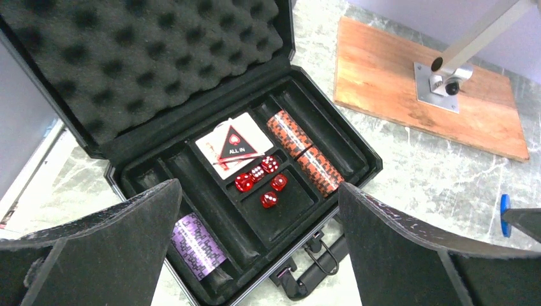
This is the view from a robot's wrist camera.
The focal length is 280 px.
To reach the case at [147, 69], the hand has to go left.
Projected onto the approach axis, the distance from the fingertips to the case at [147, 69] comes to 19 centimeters.
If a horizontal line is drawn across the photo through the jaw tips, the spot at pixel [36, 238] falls below it.
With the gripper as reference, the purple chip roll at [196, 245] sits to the left.
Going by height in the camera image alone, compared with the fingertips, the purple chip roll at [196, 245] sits lower.
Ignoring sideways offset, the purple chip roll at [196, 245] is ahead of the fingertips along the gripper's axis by 3 centimeters.
